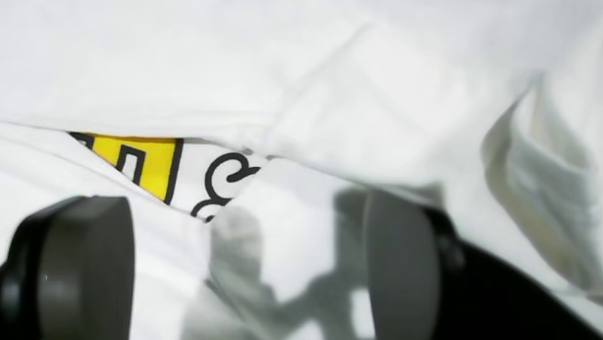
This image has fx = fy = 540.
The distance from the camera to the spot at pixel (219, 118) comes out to 239 millimeters.
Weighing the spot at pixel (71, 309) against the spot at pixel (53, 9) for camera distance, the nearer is the spot at pixel (71, 309).
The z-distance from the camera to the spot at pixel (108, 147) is 234 millimeters.
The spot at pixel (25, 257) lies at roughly 74 millimeters from the camera.
